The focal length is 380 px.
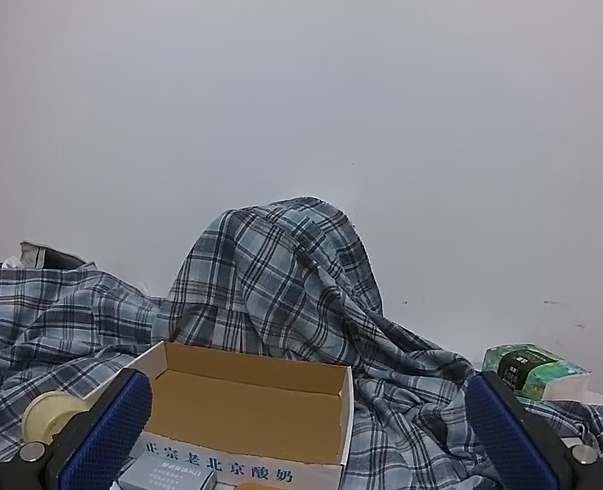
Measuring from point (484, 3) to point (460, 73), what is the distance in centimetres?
15.8

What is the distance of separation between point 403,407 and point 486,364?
0.606 ft

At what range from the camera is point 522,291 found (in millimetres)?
523

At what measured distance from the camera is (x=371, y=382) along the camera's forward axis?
1.322 feet

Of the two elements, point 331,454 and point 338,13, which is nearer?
point 331,454

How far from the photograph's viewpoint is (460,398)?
0.31 meters

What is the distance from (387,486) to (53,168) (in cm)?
81.5

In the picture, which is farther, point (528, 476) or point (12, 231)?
point (12, 231)

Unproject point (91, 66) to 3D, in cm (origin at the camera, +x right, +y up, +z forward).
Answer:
(-43.8, 38.0, 63.2)

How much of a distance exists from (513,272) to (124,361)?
57.8 centimetres

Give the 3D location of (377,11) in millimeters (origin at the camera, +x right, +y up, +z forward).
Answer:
(125, 389, 527)

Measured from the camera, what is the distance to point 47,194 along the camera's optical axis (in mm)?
672

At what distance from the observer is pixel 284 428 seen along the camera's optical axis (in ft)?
1.14

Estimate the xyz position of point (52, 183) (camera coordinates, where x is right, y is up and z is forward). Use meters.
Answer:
(-0.531, 0.137, 0.667)

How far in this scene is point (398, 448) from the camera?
315 millimetres

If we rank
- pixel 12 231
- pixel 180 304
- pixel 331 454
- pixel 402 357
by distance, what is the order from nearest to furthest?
pixel 331 454
pixel 402 357
pixel 180 304
pixel 12 231

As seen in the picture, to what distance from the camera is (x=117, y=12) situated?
2.010 feet

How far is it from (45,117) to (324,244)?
70.6 cm

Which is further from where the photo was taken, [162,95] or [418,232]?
[162,95]

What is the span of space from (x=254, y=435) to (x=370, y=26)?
60.2 cm

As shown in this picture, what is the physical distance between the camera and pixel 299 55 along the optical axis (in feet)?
1.83

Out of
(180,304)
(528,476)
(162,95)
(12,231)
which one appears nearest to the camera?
(528,476)

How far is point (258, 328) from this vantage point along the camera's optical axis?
1.405 feet
